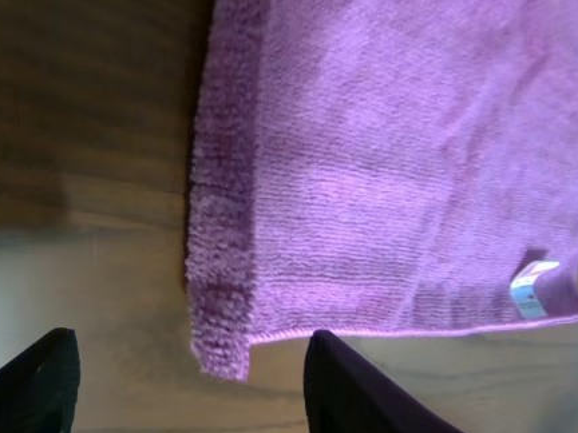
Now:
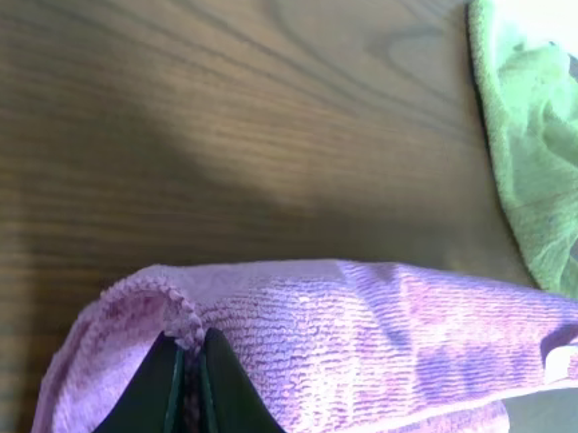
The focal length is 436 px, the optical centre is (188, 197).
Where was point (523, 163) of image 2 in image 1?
out of view
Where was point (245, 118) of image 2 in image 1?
out of view
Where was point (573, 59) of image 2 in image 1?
out of view
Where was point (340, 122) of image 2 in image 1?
out of view
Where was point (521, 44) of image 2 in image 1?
out of view
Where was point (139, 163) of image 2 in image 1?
out of view
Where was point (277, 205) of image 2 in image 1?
out of view
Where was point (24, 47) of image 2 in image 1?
out of view
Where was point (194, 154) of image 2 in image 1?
out of view
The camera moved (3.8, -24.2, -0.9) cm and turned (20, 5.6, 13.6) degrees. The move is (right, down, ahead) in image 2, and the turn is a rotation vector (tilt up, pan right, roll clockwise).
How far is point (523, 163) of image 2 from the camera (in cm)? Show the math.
Same point in image 1: out of view, so can't triangulate
Depth by eye ≈ 38.3 cm
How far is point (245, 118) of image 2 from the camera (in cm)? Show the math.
Same point in image 1: out of view, so can't triangulate
Depth by eye ≈ 23.0 cm
